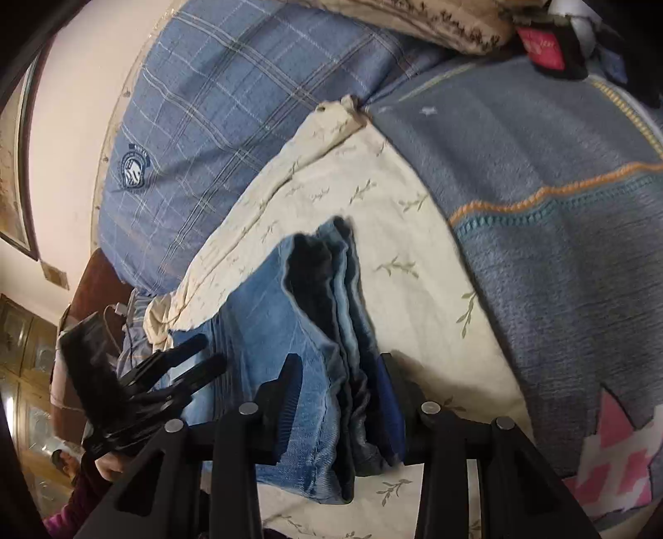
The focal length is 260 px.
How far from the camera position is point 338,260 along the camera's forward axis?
0.162 meters

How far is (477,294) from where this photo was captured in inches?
3.91

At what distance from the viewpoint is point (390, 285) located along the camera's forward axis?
0.136 metres

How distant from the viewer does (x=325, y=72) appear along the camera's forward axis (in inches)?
10.73

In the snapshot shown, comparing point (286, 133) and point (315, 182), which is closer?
point (315, 182)

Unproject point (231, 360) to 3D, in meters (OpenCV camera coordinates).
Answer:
(-0.094, 0.062, 0.210)

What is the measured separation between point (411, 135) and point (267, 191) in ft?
0.691

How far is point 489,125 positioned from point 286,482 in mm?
237

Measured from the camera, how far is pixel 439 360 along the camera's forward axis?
104 millimetres

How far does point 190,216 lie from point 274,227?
0.393m

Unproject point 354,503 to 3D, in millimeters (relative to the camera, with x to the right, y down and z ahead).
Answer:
(10, 119, 106)

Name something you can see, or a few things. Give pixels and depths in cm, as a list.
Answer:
- folded blue denim pants [307,315]: 13.8 cm

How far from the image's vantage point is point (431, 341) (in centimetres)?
10.9

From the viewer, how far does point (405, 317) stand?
0.403ft

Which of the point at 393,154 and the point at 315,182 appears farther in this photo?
the point at 315,182

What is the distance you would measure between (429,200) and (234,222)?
0.375 m

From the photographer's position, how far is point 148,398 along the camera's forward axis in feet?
0.488
